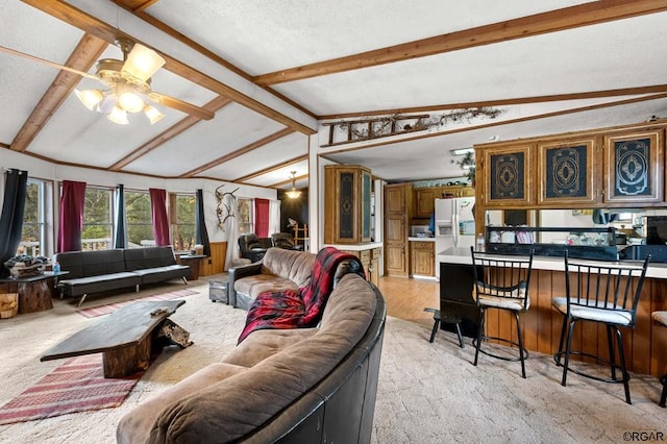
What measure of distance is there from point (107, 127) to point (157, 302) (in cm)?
268

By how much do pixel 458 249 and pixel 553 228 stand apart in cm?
119

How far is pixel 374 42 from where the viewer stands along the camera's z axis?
236cm

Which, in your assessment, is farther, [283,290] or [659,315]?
[283,290]

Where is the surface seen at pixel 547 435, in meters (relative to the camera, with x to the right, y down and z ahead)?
(1.24, 1.23, 1.69)

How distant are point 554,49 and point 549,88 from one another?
0.72m

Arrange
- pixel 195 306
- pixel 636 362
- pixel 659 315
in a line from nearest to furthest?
1. pixel 659 315
2. pixel 636 362
3. pixel 195 306

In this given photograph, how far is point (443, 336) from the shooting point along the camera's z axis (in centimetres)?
315

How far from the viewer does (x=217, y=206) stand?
24.3 feet

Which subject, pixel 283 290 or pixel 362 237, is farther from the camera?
pixel 362 237

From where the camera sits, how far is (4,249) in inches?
161

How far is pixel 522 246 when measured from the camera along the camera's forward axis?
9.33 ft

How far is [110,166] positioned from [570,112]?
7.24 metres

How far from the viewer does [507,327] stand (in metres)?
2.94

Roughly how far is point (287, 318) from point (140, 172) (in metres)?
5.64

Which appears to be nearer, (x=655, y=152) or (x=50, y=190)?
(x=655, y=152)

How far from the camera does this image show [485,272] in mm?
2957

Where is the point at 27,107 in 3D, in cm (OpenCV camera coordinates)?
(-347, -129, 332)

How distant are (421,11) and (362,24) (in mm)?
420

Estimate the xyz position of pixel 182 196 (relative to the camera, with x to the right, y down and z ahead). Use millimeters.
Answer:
(-3624, -615, 7047)

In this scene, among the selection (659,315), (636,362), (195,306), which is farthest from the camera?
(195,306)

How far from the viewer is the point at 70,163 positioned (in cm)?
526

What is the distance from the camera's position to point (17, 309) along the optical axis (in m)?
3.96
